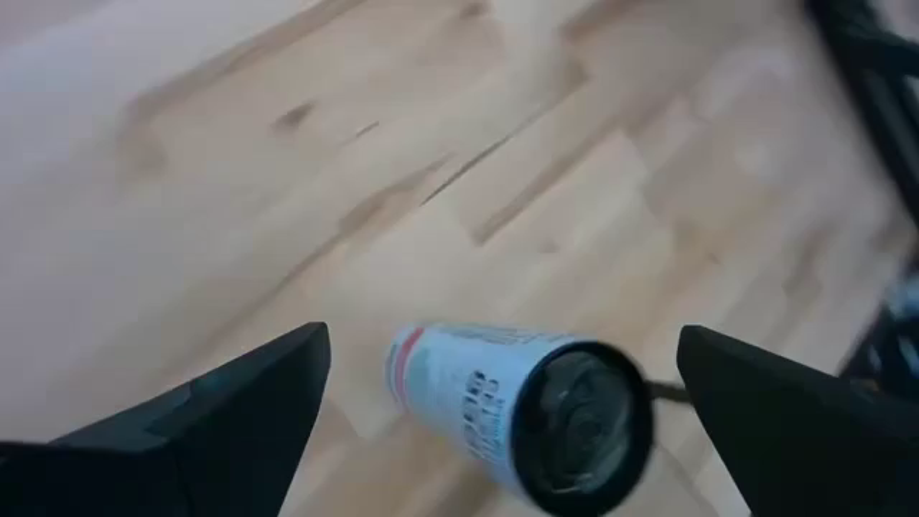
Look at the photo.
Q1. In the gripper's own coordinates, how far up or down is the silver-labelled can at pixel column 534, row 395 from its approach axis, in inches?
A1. The up/down offset of the silver-labelled can at pixel column 534, row 395 from the tool axis, in the gripper's frame, is 1.1 inches down.

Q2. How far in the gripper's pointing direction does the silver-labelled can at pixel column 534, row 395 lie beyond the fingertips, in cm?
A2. It's 1.9 centimeters.

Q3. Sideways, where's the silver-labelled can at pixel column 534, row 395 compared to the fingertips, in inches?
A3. For the silver-labelled can at pixel column 534, row 395: 0.4 inches to the right.

